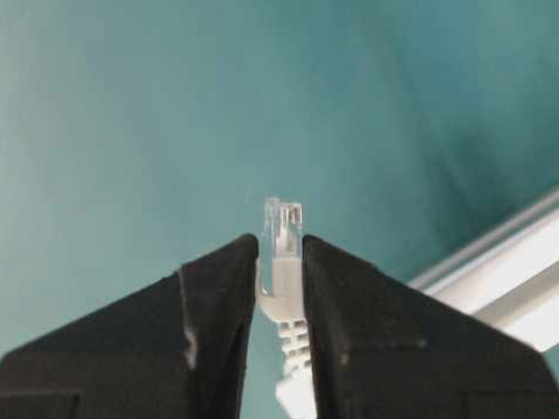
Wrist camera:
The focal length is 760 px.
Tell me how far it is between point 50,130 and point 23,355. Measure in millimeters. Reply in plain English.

Measured point to point, point 50,130 and point 23,355 are 176 millimeters apart.

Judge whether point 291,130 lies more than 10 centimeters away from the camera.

Yes.

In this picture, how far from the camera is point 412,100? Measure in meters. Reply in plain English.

Point 412,100 lies at roughly 0.229 meters from the camera.

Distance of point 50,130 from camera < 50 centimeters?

Yes.

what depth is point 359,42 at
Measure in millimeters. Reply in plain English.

From the lens, point 359,42 is about 230 millimeters away.

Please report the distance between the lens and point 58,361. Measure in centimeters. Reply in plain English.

The range from the camera to point 58,361 is 8.0 centimeters.

